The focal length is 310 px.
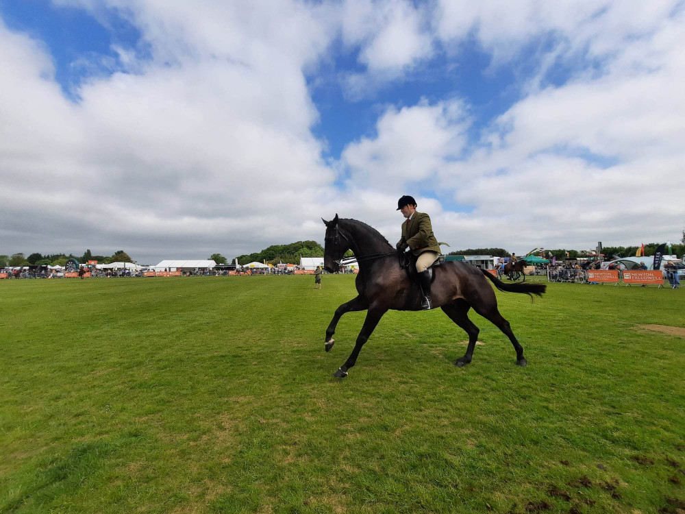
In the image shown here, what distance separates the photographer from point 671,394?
14.2 feet

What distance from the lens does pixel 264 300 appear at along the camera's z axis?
670 inches

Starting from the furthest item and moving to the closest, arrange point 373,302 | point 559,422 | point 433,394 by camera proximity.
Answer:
point 373,302 → point 433,394 → point 559,422

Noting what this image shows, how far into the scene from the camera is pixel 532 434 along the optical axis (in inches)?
131

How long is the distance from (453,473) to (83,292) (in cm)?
2761

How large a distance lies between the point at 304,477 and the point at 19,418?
3992 millimetres

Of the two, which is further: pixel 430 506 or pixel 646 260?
pixel 646 260

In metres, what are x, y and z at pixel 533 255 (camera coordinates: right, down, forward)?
(33.12, -0.18, 52.78)

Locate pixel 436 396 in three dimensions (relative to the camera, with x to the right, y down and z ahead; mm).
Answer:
(1366, 2022, 4426)

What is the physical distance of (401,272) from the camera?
5828 mm

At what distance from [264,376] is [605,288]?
28914 millimetres

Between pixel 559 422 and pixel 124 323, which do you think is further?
pixel 124 323

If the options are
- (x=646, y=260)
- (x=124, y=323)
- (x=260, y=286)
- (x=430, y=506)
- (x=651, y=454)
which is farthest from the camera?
(x=646, y=260)

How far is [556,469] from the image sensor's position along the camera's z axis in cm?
279

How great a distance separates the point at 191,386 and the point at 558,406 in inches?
212

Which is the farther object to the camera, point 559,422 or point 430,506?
point 559,422

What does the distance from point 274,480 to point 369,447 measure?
3.27 feet

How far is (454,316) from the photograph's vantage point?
674 centimetres

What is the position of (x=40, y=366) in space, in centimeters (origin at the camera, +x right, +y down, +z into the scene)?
(-595, 215, 600)

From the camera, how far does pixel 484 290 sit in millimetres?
6160

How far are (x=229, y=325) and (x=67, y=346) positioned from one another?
3944mm

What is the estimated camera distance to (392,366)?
19.1 ft

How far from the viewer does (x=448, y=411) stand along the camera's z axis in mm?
3941
